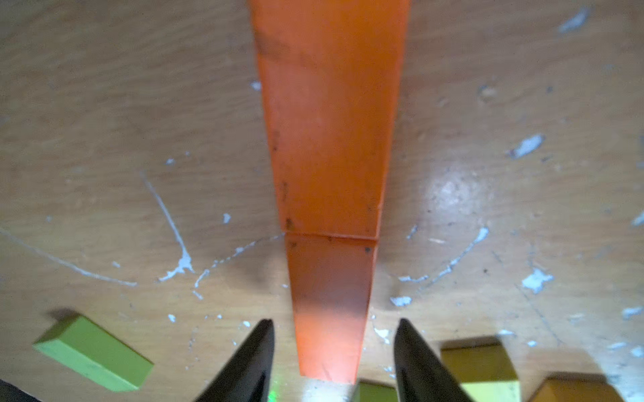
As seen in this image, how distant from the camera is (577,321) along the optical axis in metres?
0.094

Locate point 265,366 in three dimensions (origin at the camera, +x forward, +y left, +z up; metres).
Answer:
(0.084, 0.024, -0.057)

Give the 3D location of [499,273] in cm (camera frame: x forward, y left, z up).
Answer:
(8.5, -6.4, -2.5)

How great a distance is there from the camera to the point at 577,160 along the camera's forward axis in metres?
0.061

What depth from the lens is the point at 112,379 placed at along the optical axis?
149 mm

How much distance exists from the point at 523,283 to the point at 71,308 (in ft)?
0.764

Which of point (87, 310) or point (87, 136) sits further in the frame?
point (87, 310)

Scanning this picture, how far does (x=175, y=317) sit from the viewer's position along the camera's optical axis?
126 mm

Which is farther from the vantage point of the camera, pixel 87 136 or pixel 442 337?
pixel 442 337

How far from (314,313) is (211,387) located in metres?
0.042

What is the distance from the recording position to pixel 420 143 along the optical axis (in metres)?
0.063

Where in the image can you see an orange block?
(328,138)

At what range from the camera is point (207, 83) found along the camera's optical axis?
60 millimetres

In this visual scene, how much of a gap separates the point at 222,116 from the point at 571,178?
0.331 feet

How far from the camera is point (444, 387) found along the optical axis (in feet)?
0.202

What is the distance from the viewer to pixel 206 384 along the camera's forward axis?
173 millimetres

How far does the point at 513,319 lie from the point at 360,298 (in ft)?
0.232

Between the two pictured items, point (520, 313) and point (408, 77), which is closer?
point (408, 77)
